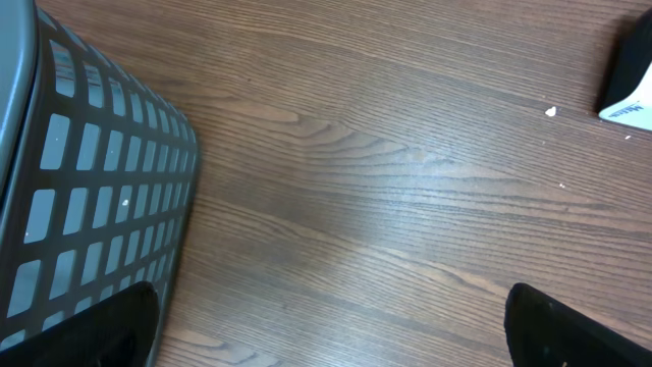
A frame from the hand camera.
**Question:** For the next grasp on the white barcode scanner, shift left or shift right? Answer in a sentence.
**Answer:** For alignment with the white barcode scanner, the direction of travel is right.

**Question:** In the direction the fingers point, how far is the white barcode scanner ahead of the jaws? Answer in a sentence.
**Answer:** For the fingertips to be even with the white barcode scanner, the arm must advance 25.7 cm.

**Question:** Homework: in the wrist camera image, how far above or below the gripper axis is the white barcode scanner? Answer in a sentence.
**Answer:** On the wrist cam picture, the white barcode scanner is away from where the fingers aim, vertically, by 0.7 cm up.

